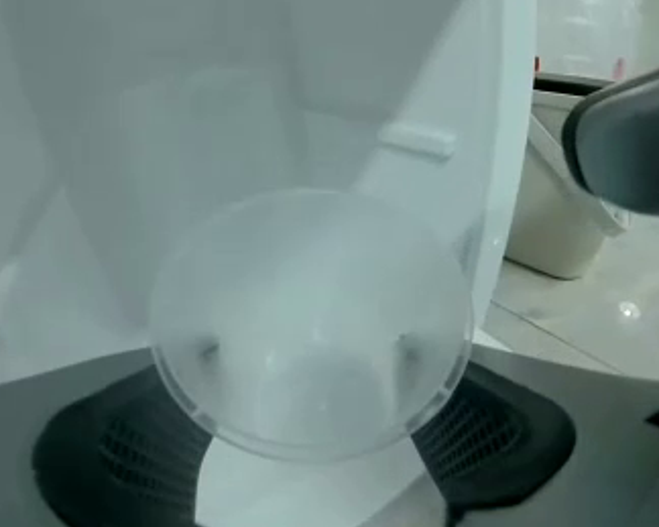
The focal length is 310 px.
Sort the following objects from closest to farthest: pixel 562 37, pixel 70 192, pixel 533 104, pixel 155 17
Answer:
pixel 155 17, pixel 70 192, pixel 533 104, pixel 562 37

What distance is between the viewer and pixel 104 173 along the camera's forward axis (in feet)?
0.568

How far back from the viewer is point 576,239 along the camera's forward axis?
0.307 meters

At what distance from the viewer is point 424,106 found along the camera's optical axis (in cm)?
16.0

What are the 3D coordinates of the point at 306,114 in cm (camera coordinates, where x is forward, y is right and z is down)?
(23.8, -1.9, -12.5)

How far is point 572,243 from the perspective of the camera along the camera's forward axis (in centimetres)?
31.3

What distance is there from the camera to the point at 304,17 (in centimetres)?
18.2

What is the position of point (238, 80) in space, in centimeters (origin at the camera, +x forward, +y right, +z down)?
(19.4, -6.7, -13.4)

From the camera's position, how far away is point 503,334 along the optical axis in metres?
0.317

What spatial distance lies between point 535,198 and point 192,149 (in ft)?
1.158

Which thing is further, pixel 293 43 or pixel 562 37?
pixel 562 37

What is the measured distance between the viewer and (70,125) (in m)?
0.143

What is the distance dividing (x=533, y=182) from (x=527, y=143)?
4.5cm

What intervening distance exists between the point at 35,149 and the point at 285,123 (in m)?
0.185

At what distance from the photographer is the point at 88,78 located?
13.5 centimetres

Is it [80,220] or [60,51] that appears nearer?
[60,51]

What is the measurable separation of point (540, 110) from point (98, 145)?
387 millimetres
